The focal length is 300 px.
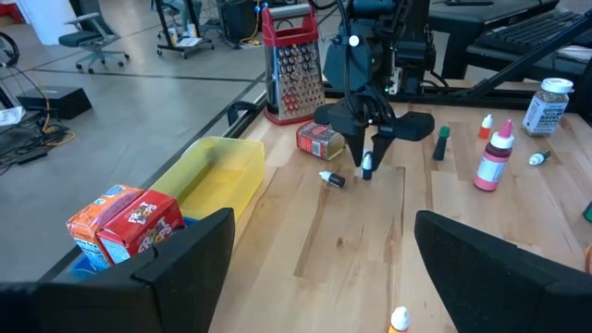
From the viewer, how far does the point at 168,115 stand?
230.0 centimetres

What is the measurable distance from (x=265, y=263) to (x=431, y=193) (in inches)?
9.98

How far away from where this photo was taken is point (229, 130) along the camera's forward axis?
59.6 cm

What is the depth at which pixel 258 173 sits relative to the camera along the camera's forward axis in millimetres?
465

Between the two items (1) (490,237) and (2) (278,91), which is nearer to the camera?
(1) (490,237)

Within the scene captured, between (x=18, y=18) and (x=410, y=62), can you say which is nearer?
(x=410, y=62)

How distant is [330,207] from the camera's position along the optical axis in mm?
426

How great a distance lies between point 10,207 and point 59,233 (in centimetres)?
45.8

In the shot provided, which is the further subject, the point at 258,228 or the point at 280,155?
the point at 280,155

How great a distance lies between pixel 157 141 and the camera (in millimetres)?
2038

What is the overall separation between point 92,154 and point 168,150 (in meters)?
0.537

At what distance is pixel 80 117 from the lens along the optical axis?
7.882ft

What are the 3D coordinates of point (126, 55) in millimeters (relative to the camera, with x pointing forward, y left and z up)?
(3255, 1887, 1265)

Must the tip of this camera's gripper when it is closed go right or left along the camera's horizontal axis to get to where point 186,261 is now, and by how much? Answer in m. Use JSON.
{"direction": "left", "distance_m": 0.037}

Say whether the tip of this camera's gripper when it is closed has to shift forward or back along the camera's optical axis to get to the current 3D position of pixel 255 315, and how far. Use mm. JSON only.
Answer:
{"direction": "forward", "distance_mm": 213}

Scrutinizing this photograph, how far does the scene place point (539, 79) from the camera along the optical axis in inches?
24.12

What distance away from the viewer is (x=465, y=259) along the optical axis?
7.9 centimetres

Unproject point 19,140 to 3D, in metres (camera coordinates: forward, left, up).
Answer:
(2.172, 2.042, 0.222)

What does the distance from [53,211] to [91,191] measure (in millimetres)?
199

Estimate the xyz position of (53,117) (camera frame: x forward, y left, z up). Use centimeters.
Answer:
(241.9, 200.3, 42.8)

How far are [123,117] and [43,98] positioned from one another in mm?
662

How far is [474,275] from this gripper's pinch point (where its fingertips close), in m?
0.049

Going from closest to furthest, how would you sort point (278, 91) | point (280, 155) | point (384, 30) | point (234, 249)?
point (384, 30) < point (234, 249) < point (280, 155) < point (278, 91)

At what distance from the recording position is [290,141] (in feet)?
1.809

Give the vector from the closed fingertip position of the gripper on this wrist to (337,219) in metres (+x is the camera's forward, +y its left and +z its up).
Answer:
(0.300, -0.043, -0.048)

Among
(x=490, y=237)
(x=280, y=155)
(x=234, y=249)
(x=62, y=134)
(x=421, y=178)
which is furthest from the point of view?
(x=62, y=134)

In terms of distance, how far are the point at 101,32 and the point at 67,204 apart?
234.5cm
